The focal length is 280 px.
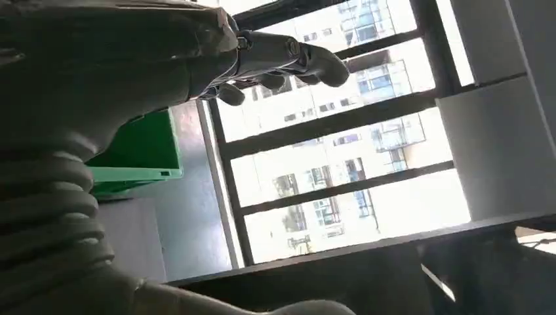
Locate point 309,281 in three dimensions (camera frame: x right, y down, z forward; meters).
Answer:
(0.036, 0.166, 0.379)

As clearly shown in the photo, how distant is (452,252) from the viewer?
0.341 metres

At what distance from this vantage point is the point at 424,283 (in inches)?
13.55

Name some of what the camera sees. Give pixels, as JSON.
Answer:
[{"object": "window panes", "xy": [341, 165]}]

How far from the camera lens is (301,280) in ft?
1.249

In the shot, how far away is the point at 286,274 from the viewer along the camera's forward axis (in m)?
0.386

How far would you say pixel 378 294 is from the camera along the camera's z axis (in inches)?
13.96

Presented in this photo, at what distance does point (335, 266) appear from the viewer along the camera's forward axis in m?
0.373

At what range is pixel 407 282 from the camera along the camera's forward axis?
1.143ft

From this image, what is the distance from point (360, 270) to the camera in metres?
0.362

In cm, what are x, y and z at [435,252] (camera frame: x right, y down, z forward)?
(18.9, 11.6, 34.5)
